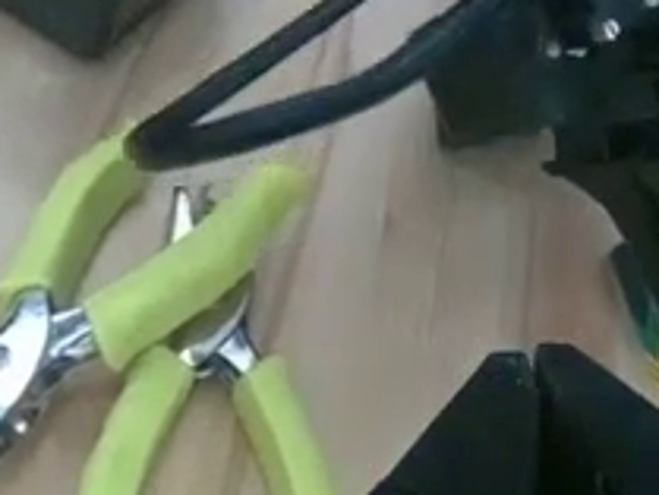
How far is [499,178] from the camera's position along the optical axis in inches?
14.85

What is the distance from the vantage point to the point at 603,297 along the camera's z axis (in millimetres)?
357

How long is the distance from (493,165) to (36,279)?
0.177 meters

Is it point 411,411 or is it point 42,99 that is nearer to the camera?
point 411,411

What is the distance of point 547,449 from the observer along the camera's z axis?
0.280ft

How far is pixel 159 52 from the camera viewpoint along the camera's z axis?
363 mm

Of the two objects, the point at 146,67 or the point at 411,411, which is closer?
the point at 411,411

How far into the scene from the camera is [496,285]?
346 millimetres

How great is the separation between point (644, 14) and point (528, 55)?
0.145 ft

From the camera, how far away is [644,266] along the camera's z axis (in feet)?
1.050

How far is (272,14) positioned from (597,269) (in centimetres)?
15.6

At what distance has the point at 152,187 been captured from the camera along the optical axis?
1.077ft

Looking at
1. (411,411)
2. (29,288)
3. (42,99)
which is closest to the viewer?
(29,288)

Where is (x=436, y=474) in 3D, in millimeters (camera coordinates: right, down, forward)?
(8, 17, 75)

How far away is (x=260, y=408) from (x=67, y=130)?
117 mm

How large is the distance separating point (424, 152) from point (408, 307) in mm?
70

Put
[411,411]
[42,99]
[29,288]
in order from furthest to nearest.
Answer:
[42,99] → [411,411] → [29,288]

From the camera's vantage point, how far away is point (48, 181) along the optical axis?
0.318 m

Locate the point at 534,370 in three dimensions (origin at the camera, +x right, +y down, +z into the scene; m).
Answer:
(0.020, 0.012, 0.098)

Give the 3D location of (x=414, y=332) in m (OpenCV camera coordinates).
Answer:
(0.028, 0.027, 0.325)

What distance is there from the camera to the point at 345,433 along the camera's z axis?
29.6 cm

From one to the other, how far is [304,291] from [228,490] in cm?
7.0
